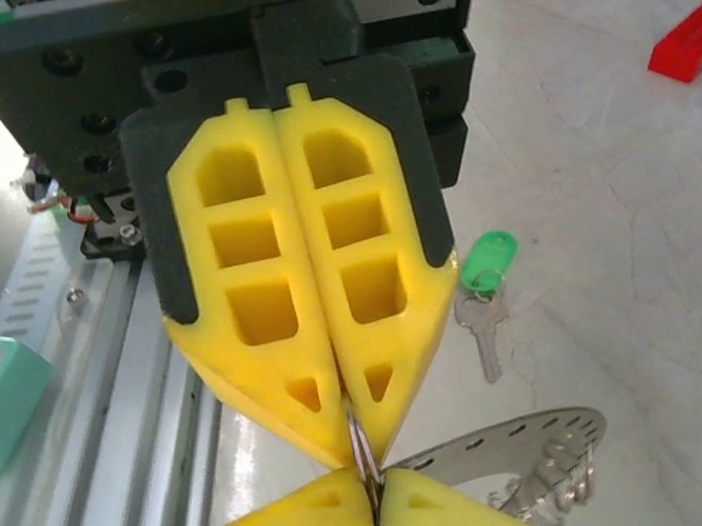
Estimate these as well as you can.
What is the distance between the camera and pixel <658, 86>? I'd say 38.8 centimetres.
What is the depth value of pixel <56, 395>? It's roughly 30.0 centimetres from the lens.
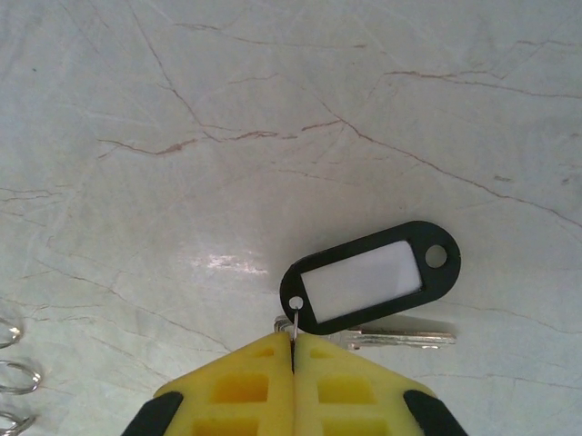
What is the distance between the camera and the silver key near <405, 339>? I'd say 10.8 centimetres.
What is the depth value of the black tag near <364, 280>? It's roughly 10.4 centimetres from the lens.
